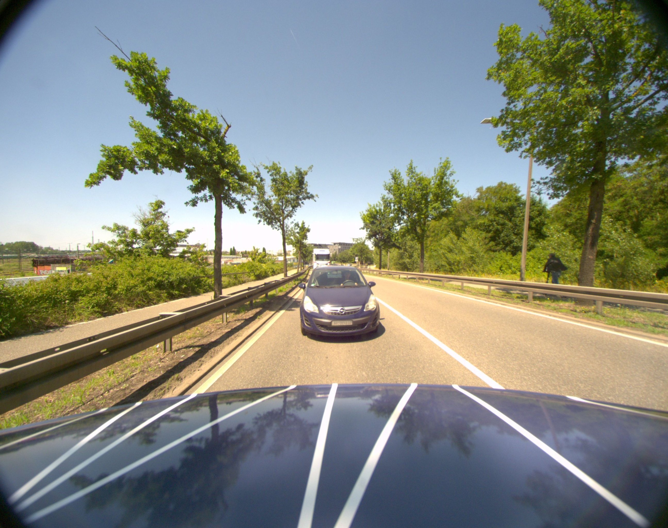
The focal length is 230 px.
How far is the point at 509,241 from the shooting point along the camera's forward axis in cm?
2789

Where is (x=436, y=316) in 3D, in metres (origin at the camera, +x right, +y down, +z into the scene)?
(3.10, 1.52, 7.15)

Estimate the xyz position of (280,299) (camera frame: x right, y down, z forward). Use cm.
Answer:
(-235, 143, 1007)

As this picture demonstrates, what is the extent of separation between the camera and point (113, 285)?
7276mm

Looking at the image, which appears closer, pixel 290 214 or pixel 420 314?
pixel 420 314

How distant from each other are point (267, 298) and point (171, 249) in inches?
280

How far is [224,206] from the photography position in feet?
22.5

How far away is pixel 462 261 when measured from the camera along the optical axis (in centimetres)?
2625

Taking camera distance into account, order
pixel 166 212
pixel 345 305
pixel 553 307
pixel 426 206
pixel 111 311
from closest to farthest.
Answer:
1. pixel 345 305
2. pixel 111 311
3. pixel 553 307
4. pixel 166 212
5. pixel 426 206

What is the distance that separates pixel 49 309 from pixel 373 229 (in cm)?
2671

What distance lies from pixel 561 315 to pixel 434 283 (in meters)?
10.6

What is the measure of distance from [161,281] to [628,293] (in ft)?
61.1

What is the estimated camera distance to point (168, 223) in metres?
12.6

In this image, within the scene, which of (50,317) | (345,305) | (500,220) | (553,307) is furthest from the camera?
(500,220)

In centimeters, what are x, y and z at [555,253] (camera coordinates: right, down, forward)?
(1323, -76, 1409)

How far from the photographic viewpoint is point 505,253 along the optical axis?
25854mm

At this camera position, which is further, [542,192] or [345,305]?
[542,192]

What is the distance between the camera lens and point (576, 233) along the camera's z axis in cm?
2347

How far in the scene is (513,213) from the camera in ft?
92.0

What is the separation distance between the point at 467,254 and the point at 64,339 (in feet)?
84.6

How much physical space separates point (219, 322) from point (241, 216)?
380cm

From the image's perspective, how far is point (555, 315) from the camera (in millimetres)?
6537

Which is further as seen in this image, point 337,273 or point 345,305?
point 337,273
